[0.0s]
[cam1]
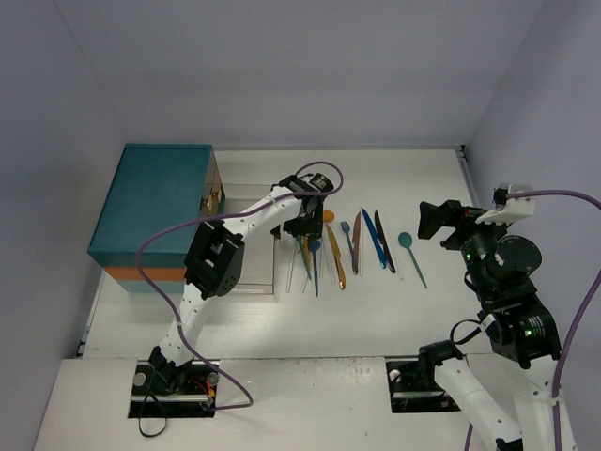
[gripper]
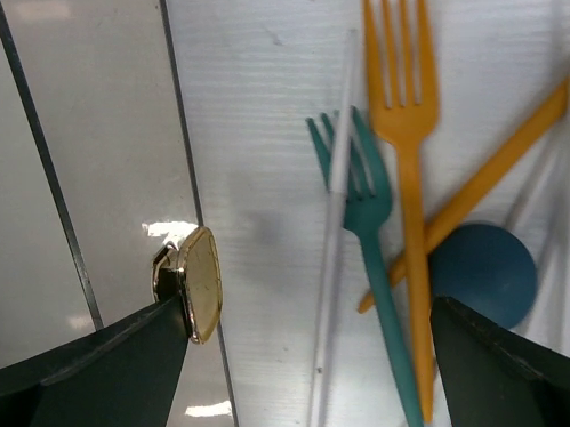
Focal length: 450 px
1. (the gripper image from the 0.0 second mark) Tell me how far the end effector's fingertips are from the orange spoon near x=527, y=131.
roughly 89mm
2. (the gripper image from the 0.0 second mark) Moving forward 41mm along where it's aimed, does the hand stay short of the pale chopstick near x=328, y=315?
no
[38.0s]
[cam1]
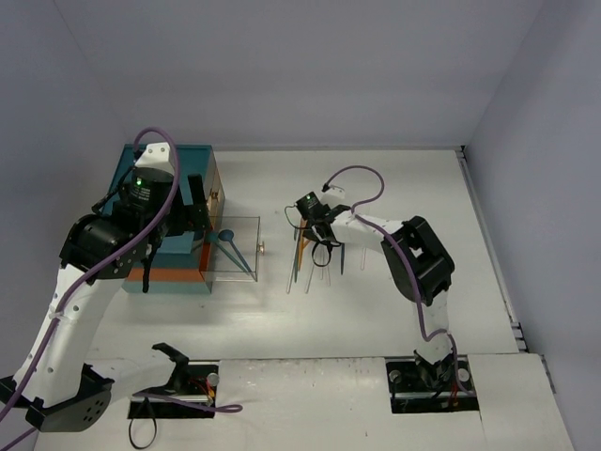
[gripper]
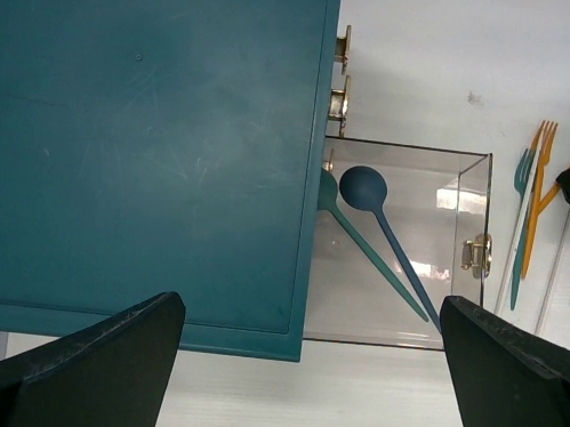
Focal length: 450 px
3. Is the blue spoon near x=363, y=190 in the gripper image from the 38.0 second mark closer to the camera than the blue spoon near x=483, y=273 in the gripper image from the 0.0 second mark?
no
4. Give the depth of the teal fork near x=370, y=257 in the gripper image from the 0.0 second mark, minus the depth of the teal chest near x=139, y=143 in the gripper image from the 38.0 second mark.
-85mm
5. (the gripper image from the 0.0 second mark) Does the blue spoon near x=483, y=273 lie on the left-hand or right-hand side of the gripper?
right
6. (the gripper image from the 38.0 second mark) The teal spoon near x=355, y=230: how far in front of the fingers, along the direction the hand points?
roughly 191mm
